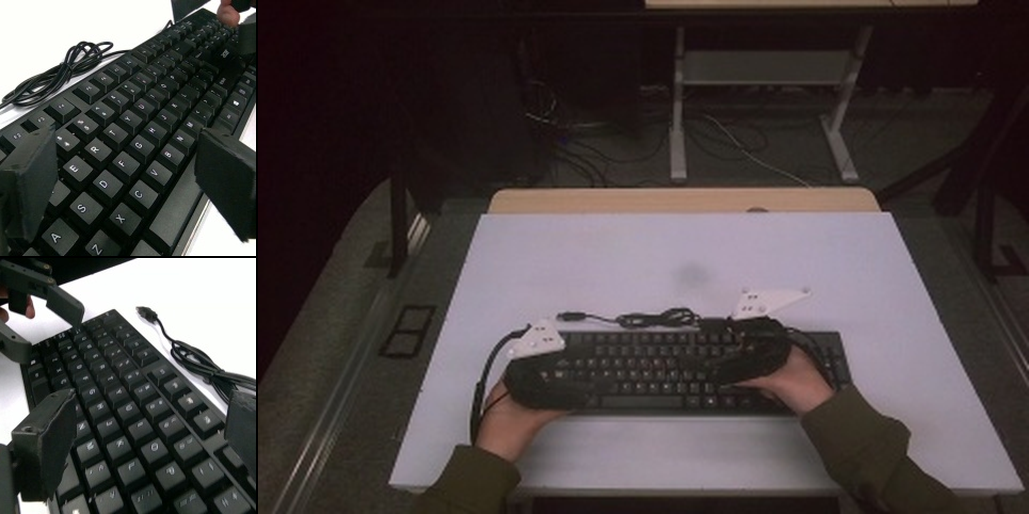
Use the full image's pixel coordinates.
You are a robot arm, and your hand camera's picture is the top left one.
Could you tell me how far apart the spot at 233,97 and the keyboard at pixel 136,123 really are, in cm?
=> Approximately 11.0 cm.
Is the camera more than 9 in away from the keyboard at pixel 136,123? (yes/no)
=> No
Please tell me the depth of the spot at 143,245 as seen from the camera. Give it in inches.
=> It's 4.7 in away.
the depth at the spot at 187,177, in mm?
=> Close to 153 mm.
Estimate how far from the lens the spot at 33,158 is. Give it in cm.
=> The camera is 7.1 cm from the spot at 33,158.
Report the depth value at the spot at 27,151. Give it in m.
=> 0.074 m from the camera.
